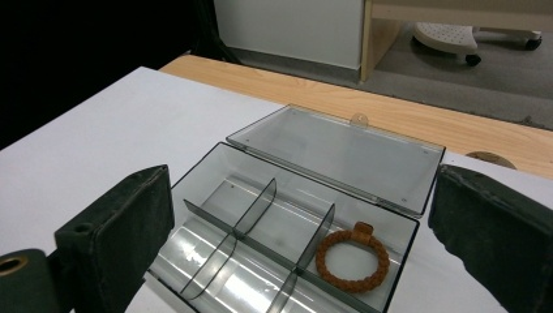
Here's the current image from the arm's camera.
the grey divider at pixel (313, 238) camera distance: 211 millimeters
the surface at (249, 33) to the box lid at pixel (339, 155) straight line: 1549 millimeters
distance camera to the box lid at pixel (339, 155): 289 millimeters
